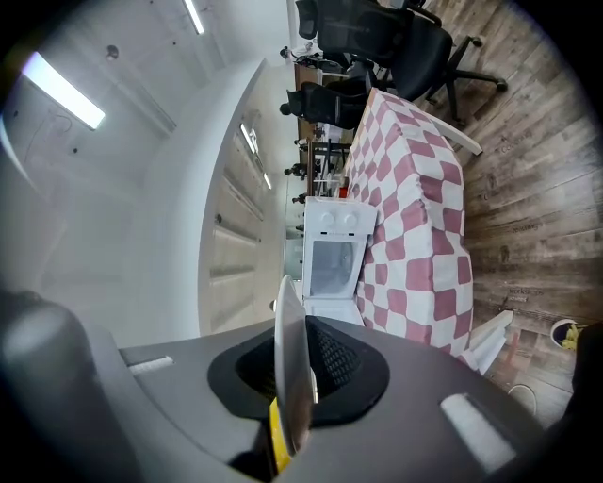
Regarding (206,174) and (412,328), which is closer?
(412,328)

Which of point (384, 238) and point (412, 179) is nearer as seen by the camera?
point (412, 179)

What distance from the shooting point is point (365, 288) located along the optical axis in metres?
0.546

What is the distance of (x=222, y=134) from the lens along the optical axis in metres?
1.537

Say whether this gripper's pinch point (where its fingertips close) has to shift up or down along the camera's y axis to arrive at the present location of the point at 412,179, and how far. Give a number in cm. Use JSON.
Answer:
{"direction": "up", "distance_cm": 21.4}

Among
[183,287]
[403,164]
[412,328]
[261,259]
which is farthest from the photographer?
[261,259]

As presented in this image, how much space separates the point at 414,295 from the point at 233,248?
5280 mm

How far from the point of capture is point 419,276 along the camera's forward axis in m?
0.261

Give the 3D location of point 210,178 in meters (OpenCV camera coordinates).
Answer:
(-1.107, -0.796, 1.453)

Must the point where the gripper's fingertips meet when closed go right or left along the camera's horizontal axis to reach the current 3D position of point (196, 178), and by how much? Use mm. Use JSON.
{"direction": "left", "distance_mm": 1338}

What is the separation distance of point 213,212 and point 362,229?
1727mm

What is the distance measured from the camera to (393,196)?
1.211 feet

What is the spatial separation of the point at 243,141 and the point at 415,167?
208.82 inches

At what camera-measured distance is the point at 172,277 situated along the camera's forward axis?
132.9cm

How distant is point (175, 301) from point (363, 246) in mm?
2016

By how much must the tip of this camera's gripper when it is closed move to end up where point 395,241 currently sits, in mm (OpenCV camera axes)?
(272, -64, 257)

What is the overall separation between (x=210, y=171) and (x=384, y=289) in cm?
204.5

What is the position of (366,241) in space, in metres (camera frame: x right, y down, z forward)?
(0.263, -0.011, 0.550)

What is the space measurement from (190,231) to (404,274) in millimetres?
1890

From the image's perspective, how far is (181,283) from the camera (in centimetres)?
131.7

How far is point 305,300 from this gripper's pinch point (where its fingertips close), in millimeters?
557

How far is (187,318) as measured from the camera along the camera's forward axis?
4.147 ft

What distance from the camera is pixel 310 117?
1.225 meters

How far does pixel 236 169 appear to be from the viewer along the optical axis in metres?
4.118

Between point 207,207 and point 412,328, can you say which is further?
point 207,207

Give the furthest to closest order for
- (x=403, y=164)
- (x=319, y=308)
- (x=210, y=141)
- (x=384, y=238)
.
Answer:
(x=210, y=141)
(x=319, y=308)
(x=384, y=238)
(x=403, y=164)

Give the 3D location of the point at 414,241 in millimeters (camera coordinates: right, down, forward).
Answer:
(265, -7, 287)
